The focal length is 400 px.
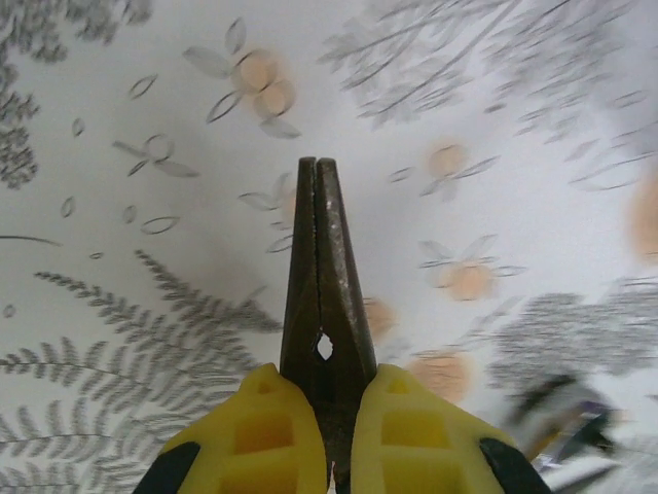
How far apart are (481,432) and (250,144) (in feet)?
0.280

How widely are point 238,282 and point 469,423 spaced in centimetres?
7.7

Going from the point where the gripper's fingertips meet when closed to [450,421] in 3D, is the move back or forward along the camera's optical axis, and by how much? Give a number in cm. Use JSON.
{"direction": "back", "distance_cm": 2.5}

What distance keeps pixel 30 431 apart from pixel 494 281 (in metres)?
0.162

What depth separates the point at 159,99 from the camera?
0.328ft

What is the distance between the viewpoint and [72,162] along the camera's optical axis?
0.103m

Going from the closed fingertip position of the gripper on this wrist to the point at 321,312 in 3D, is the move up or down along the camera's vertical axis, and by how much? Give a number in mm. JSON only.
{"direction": "up", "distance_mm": 21}

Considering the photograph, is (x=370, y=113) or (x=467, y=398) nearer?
(x=370, y=113)

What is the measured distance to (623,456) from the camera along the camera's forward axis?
0.179 metres

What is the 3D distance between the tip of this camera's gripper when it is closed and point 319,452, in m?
0.033

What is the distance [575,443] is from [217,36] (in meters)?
0.174

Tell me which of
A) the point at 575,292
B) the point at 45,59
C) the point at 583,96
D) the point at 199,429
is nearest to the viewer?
the point at 199,429

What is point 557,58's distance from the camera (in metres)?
0.110

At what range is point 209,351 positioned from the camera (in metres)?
0.129

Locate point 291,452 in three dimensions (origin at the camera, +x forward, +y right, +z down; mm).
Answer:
(61, -6, 31)

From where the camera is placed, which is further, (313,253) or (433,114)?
(433,114)

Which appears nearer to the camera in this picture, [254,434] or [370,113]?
[254,434]

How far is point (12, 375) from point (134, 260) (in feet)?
0.181

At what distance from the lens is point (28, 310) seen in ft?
0.379

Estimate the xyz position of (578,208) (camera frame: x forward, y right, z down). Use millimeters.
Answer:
(129, 80, -13)

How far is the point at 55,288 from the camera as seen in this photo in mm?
114

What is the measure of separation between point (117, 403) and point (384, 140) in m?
0.120

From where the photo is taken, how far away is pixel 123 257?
114 mm

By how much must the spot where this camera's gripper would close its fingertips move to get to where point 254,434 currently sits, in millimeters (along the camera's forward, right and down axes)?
(-22, -16, -1)

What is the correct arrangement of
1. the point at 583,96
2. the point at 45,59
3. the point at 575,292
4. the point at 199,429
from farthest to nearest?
the point at 575,292 → the point at 583,96 → the point at 45,59 → the point at 199,429

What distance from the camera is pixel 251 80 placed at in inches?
4.00

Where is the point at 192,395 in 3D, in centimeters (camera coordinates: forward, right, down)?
(13.4, -4.7, 5.0)
